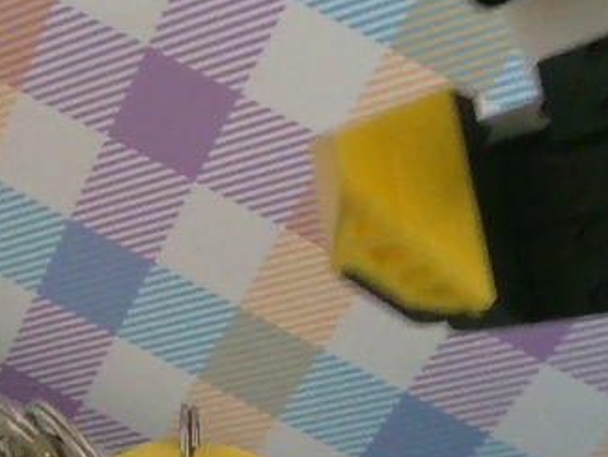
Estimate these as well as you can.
Which object, the spot at pixel column 297, row 446 or the spot at pixel column 165, row 97, has more distance to the camera?
In terms of distance to the camera, between the spot at pixel column 297, row 446 and the spot at pixel column 165, row 97 the larger belongs to the spot at pixel column 297, row 446.
What's the camera's distance to the spot at pixel column 2, row 170?
The distance between the lens and the spot at pixel column 2, row 170 is 25 in.
What's the distance from my viewpoint to the spot at pixel column 418, row 331?
By my estimate, the spot at pixel column 418, row 331 is 27 in from the camera.
